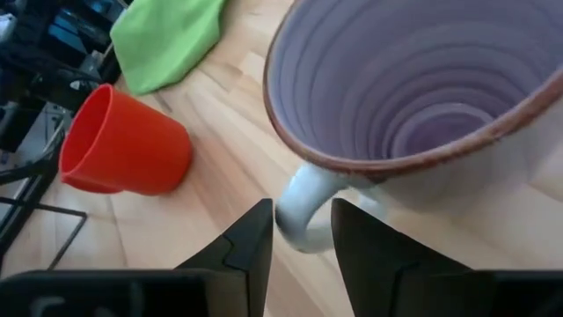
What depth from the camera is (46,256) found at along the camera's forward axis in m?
0.443

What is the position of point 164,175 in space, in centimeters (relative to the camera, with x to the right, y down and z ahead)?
(-10.9, 1.5, 27.0)

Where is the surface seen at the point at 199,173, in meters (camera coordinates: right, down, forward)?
(-0.082, 0.014, 0.290)

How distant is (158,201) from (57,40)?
481 mm

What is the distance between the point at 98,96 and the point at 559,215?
337 mm

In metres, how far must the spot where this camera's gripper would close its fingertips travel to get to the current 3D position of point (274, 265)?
0.104

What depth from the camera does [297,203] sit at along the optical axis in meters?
0.098

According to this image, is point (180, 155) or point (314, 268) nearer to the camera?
point (314, 268)

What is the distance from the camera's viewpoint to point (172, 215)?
0.289 m

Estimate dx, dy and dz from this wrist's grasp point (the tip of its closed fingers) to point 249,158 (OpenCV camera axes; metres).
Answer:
(-0.038, -0.020, 0.146)

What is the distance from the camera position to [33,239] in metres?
0.509

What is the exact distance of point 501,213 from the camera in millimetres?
135

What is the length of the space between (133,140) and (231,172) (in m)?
0.088

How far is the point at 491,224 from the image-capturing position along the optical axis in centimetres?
13.6

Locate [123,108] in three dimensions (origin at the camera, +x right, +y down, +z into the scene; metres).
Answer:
(-0.133, -0.044, 0.241)

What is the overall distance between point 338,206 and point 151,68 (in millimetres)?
418

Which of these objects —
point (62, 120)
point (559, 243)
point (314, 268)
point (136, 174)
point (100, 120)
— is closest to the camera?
point (559, 243)

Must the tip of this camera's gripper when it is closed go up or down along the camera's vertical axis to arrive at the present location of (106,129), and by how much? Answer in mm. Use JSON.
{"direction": "up", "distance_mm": 43}

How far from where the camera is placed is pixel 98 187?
25.8 centimetres

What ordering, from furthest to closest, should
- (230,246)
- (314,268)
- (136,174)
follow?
(136,174) > (314,268) > (230,246)

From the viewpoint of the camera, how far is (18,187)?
1.844 feet

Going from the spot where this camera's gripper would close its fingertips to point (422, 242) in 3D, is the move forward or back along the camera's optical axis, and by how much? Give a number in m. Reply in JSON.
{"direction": "forward", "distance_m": 0.041}

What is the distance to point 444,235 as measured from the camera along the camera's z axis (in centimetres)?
14.6

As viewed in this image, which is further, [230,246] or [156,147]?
[156,147]

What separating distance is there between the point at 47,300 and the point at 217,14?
0.399 meters
